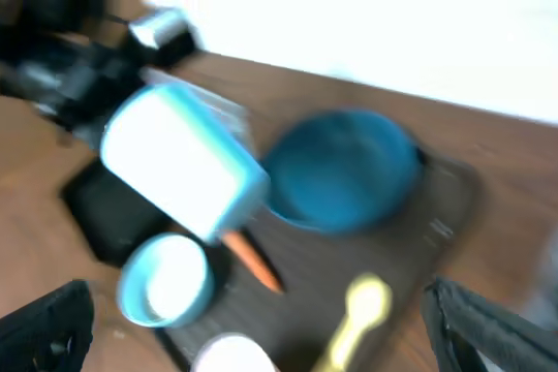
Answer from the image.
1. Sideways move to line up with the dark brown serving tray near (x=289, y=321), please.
right by 4.3 centimetres
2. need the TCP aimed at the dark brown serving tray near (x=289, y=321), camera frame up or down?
down
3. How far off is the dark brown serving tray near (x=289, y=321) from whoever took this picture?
38.3 centimetres
